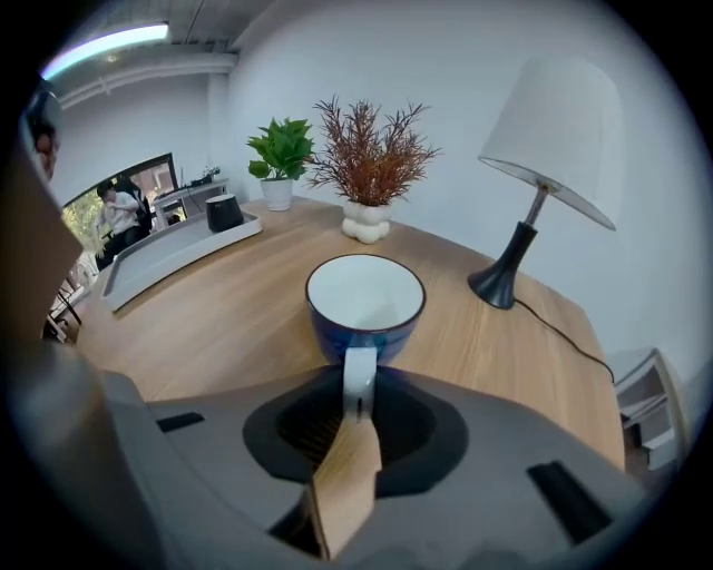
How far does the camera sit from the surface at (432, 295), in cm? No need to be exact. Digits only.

24

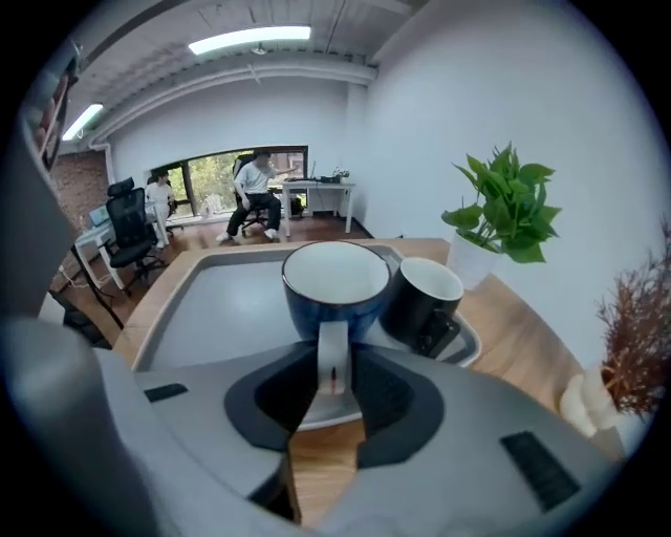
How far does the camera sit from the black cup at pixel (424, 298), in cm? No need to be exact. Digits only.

13

